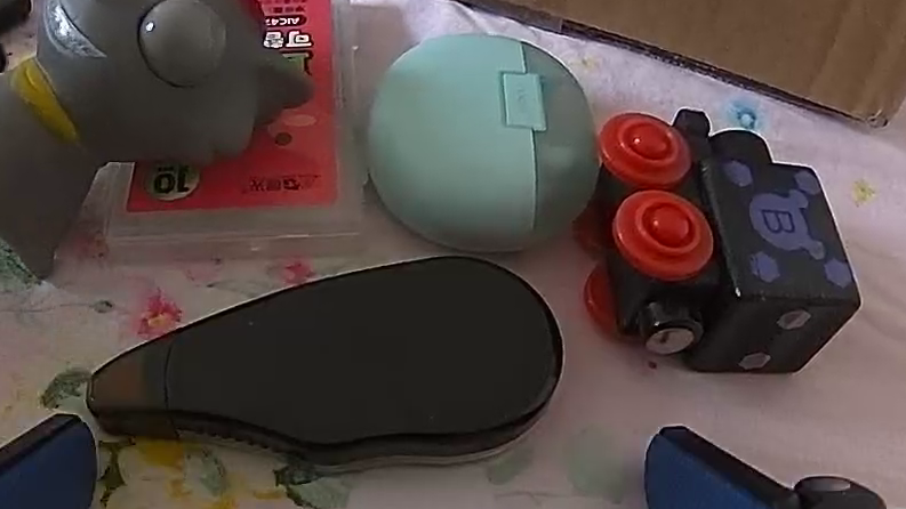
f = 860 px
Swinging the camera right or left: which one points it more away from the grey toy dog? right
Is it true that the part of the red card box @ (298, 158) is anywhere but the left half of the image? no
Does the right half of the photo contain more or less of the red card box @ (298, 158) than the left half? less
